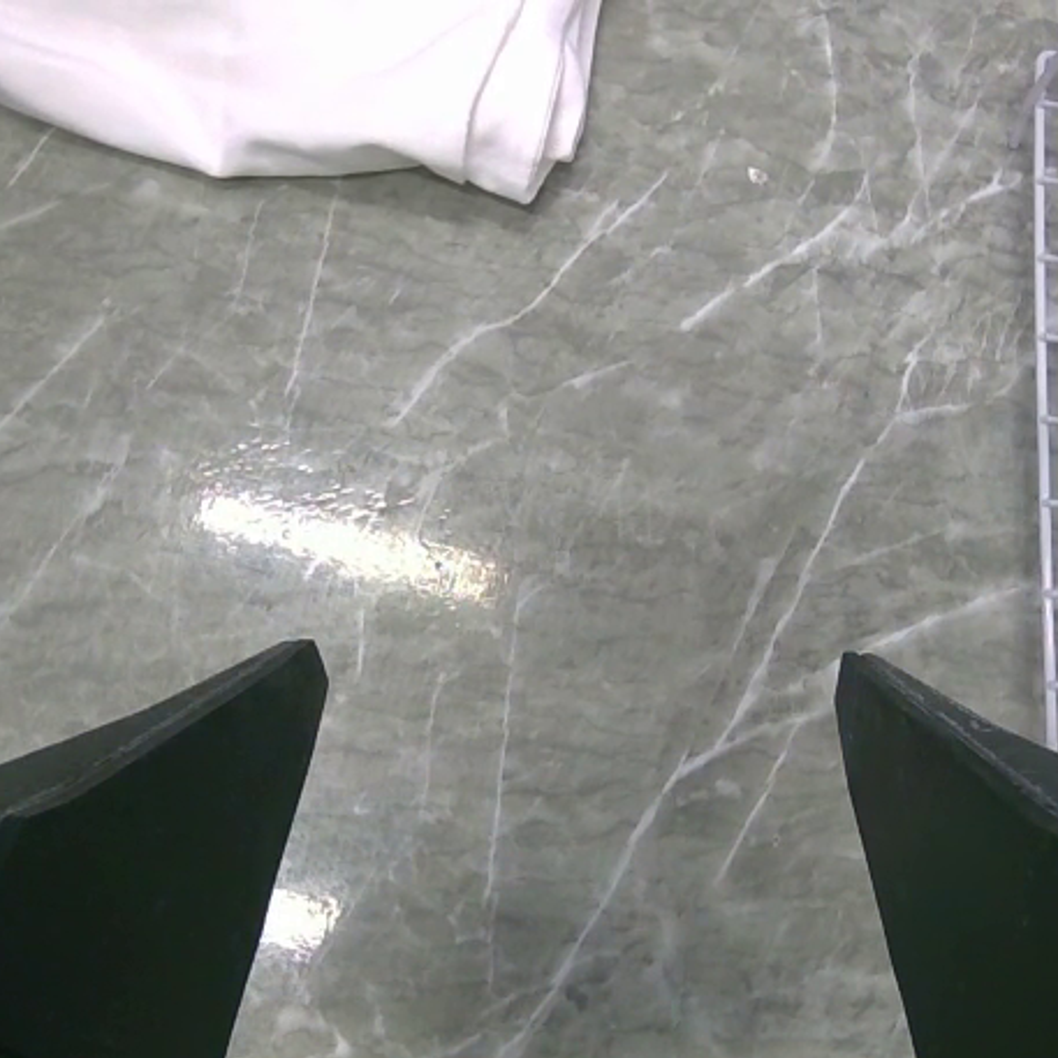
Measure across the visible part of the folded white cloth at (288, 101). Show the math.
True size ≈ 17.9 cm
Opposite edges: (1, 101), (586, 101)
Size in pixels = 586 - 1 = 585 px
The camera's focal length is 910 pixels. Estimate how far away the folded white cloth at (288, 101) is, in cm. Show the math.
Depth = focal length · true size / size in pixels = 910 · 17.9 / 585 = 27.8 cm
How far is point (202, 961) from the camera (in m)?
0.108
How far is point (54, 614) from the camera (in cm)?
26.6
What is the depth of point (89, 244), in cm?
28.1
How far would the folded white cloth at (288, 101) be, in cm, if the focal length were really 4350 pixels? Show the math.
Depth = focal length · true size / size in pixels = 4350 · 17.9 / 585 = 133.1 cm
